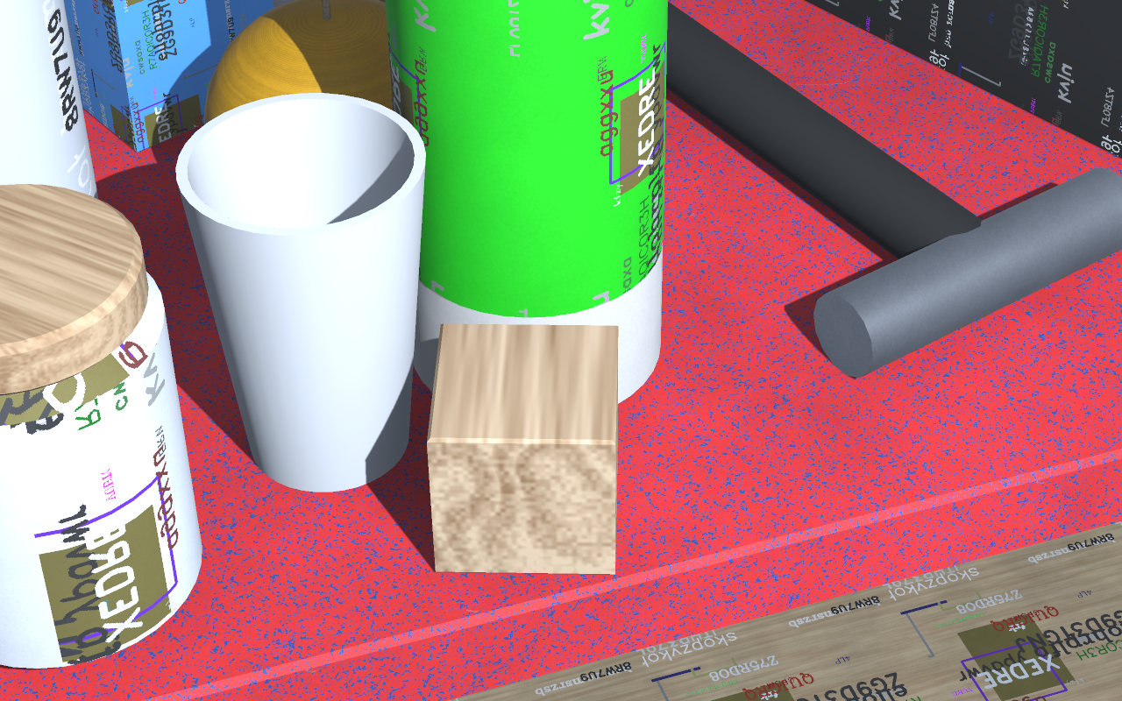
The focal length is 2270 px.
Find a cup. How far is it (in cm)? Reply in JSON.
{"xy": [312, 286], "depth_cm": 58.2}
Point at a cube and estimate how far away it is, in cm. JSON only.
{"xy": [524, 449], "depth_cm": 58.3}
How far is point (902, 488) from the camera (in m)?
0.637
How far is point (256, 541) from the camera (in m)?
0.623
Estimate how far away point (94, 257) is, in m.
0.545
